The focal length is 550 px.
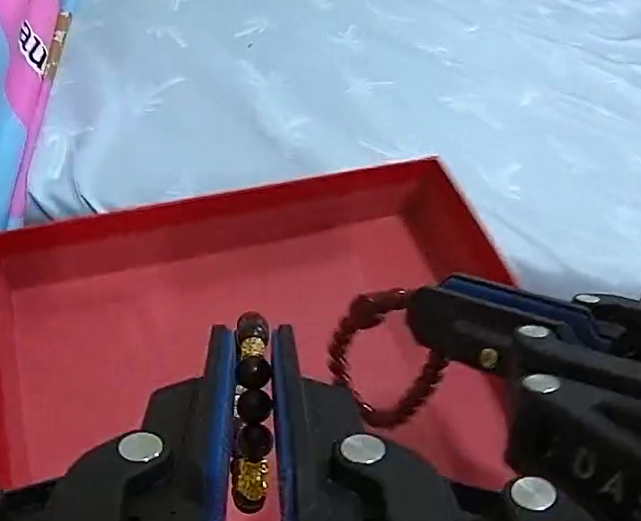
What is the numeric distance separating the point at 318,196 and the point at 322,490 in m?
0.222

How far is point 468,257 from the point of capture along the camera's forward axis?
0.945 feet

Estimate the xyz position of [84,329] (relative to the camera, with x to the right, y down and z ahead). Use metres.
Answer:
(-0.115, 0.036, 0.254)

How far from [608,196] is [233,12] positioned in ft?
1.225

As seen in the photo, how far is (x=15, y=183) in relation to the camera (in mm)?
285

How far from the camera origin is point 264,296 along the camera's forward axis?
28.5cm

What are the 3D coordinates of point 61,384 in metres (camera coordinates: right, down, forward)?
(-0.120, 0.061, 0.237)

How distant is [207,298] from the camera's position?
27.8cm

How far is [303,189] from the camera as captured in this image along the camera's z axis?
276 millimetres

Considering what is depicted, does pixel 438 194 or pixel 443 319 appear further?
pixel 438 194

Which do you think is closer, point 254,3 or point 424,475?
point 424,475

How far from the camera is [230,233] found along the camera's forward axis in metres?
0.281

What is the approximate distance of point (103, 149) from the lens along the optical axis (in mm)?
325

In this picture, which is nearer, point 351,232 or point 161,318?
point 161,318

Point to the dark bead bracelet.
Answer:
(252, 408)

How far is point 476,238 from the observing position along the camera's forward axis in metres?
0.280

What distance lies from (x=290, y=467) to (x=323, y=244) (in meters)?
0.236

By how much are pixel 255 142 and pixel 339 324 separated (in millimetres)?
142
